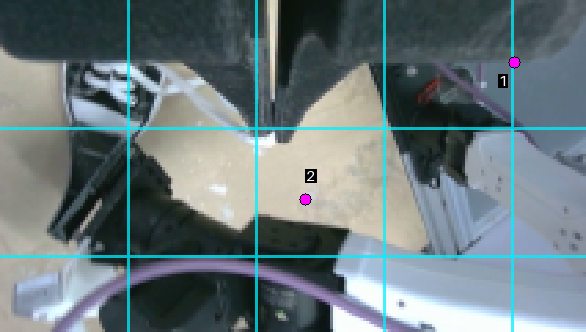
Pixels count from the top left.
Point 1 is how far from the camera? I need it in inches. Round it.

26

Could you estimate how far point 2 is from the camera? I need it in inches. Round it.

23

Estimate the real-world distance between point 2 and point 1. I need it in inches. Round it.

15

